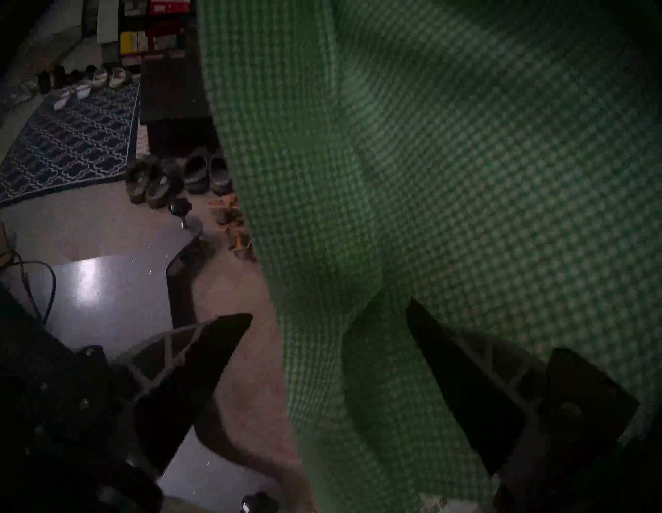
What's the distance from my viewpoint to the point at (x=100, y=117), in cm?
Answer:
Around 104 cm.
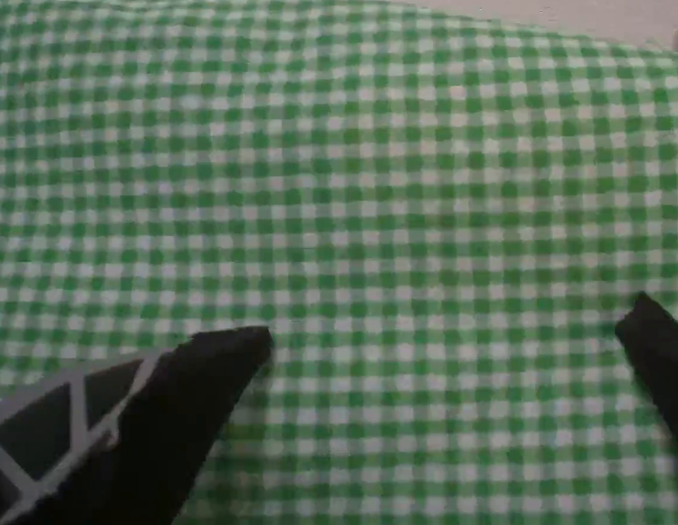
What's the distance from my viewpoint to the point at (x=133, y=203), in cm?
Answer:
Around 14 cm.
